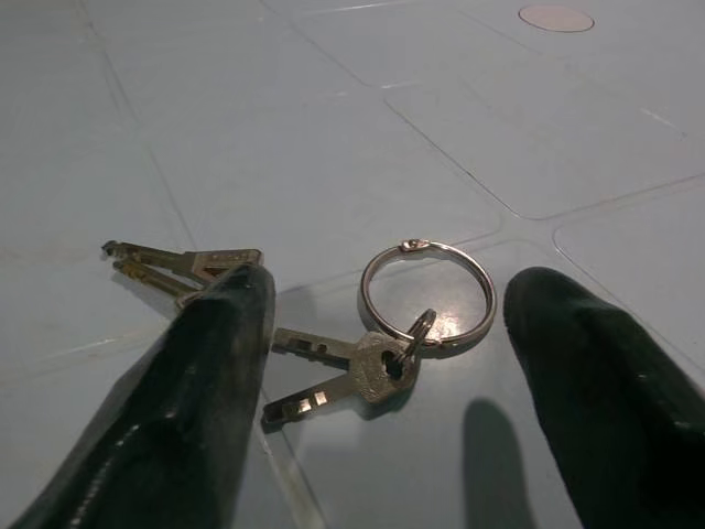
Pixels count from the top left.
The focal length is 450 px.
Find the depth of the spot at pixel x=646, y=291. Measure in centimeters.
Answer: 14.3 cm
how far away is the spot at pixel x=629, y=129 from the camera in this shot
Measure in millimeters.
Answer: 207 mm
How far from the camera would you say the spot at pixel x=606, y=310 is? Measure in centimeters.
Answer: 7.4 cm
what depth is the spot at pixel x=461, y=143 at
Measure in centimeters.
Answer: 19.6 cm
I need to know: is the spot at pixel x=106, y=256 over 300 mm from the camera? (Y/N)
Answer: N
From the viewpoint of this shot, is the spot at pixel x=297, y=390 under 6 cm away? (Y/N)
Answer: N
